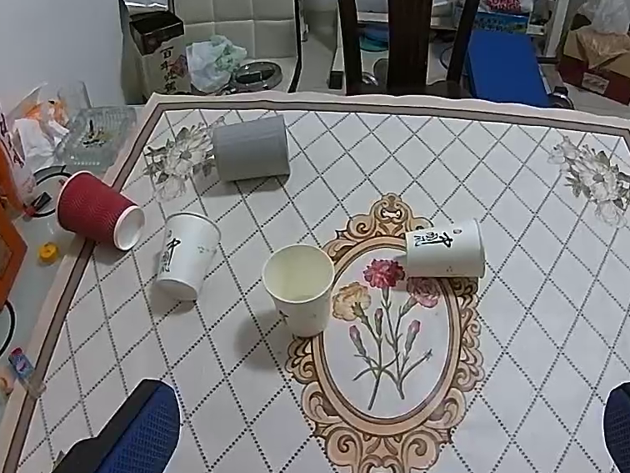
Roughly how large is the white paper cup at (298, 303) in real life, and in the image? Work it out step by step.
Real size ≈ 10.0 cm
Edge pixels: (298, 244), (298, 336)
Size in pixels = 336 − 244 = 92 px
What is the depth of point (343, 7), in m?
1.278
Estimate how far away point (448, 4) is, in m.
2.162
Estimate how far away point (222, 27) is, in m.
1.420
